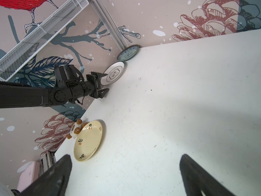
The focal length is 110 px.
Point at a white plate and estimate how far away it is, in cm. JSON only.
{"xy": [115, 75], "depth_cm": 63.4}
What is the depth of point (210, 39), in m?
0.395
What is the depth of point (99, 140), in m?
0.412
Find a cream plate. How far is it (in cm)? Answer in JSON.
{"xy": [88, 143], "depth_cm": 44.3}
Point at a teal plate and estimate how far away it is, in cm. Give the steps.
Pixel: (128, 52)
Edges: (118, 60), (139, 45)
Size in the image = sqrt((139 - 118)^2 + (60 - 45)^2) = 26 px
Real size: about 15.2 cm
Depth = focal length * real size / size in the image = 110 * 15.2 / 26 = 64.3 cm
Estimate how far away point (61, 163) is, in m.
0.081
